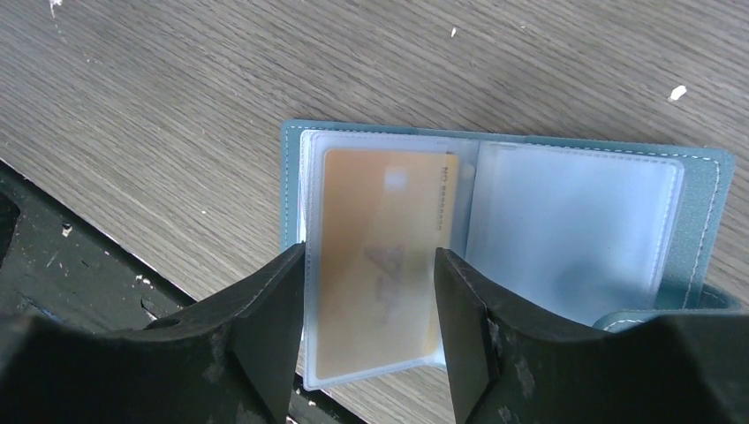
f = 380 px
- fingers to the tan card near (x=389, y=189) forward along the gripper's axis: 1.0 cm
